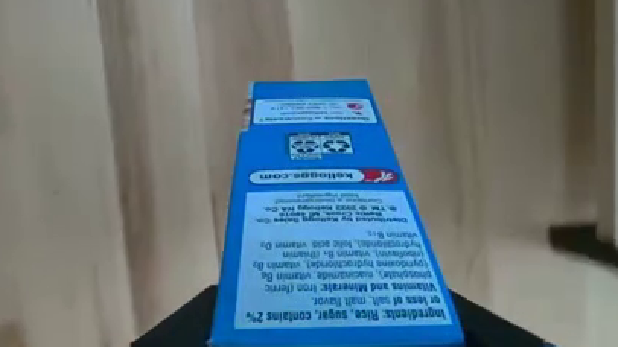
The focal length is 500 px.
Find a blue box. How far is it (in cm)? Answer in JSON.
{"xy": [338, 343], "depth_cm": 7.7}
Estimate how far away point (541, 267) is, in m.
0.24
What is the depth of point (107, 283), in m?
0.24
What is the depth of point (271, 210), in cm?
10.6
